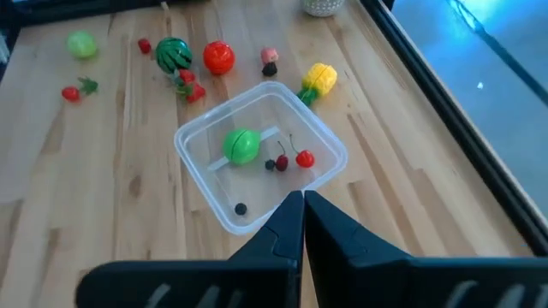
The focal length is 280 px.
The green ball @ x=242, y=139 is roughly 2 inches across.
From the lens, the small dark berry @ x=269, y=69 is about 19 inches away.
